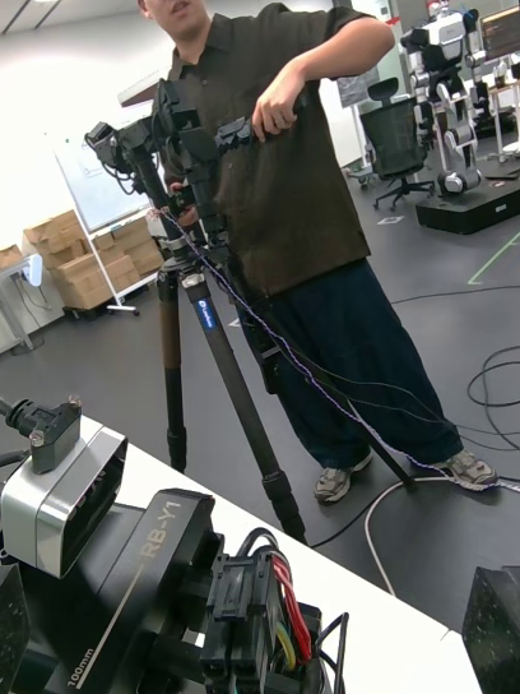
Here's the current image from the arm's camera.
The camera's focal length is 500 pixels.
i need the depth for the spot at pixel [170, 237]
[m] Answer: 1.011
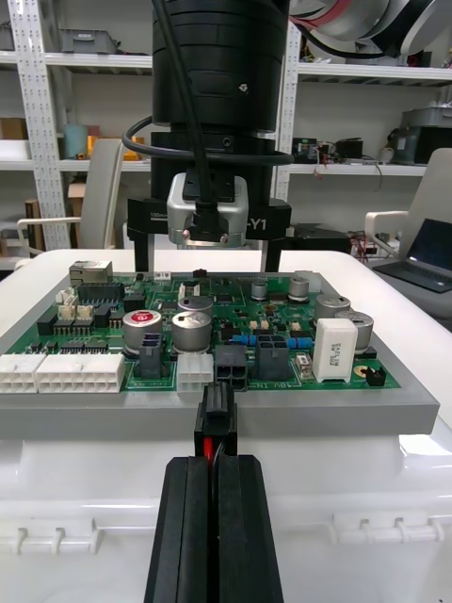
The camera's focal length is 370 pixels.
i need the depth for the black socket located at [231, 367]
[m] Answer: 0.146
